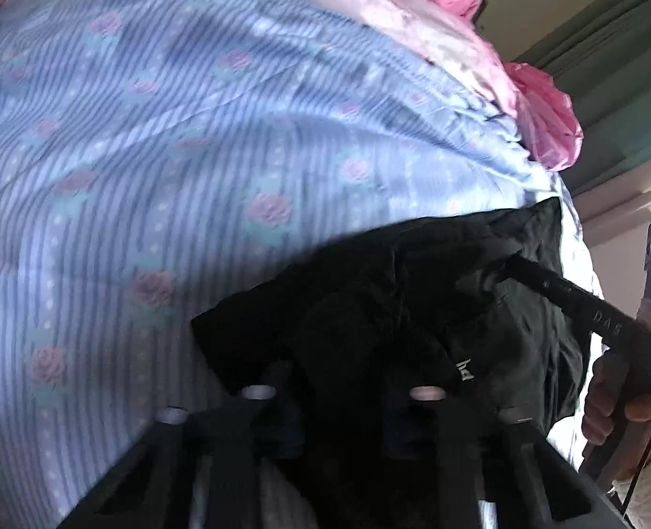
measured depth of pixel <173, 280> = 0.116 metres
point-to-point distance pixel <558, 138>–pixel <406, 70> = 0.529 metres
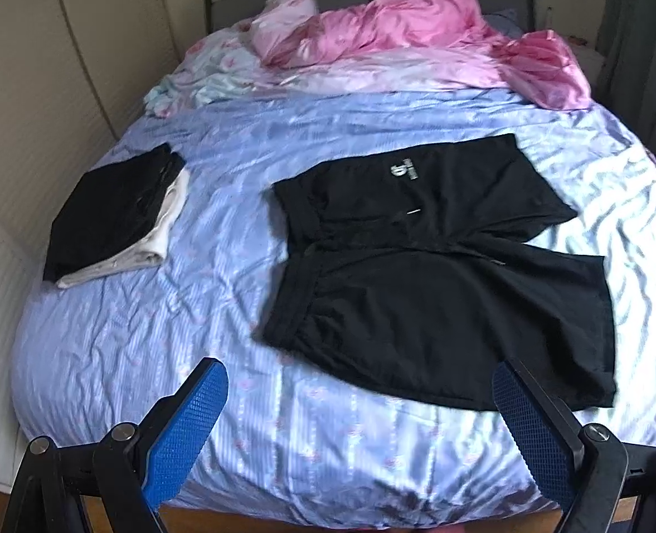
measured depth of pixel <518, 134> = 0.665 metres
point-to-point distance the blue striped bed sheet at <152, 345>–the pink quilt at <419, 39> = 1.060 metres
